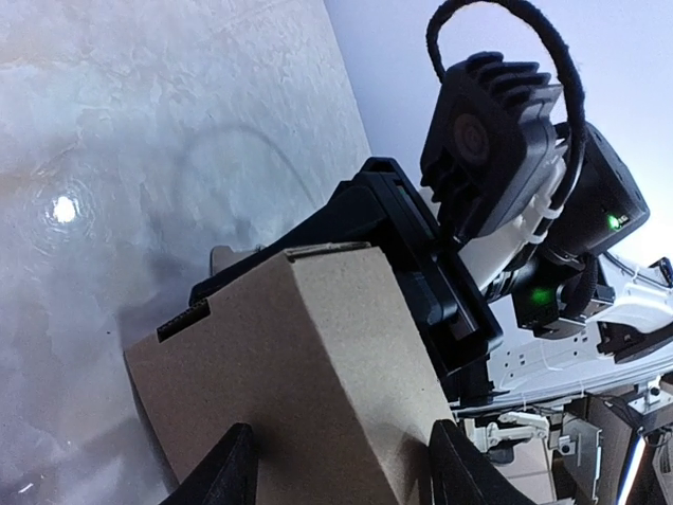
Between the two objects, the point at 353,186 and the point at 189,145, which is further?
the point at 189,145

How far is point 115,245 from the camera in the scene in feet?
0.43

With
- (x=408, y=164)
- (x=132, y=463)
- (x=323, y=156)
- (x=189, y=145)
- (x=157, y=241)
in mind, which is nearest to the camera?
(x=132, y=463)

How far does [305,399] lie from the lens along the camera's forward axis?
0.09 metres

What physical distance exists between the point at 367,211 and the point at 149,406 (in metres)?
0.11

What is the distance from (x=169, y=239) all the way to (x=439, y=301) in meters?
0.12

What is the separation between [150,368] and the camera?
0.389 ft

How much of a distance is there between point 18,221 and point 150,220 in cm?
6.6

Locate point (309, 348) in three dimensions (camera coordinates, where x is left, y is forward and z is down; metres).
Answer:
(0.006, 0.085, 0.022)

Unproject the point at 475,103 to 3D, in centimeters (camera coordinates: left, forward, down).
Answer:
(-3.5, 8.5, -3.8)

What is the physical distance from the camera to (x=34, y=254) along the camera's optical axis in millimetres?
97

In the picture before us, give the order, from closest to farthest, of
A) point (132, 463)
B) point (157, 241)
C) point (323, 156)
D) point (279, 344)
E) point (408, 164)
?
point (279, 344) → point (132, 463) → point (157, 241) → point (323, 156) → point (408, 164)

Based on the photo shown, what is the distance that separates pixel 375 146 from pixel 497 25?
34.8cm

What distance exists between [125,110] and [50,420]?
0.435 ft

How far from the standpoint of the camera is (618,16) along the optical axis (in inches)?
19.03

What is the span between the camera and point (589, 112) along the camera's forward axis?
1.871ft

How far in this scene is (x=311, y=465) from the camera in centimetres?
8.4

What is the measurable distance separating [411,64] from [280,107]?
44.4 centimetres

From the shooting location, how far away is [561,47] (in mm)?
80

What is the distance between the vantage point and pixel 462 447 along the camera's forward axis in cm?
7.5

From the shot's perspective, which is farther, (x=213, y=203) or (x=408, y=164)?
(x=408, y=164)

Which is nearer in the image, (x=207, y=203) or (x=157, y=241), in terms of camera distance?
(x=157, y=241)

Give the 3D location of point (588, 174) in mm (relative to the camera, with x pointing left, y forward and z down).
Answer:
(-133, 163, -41)
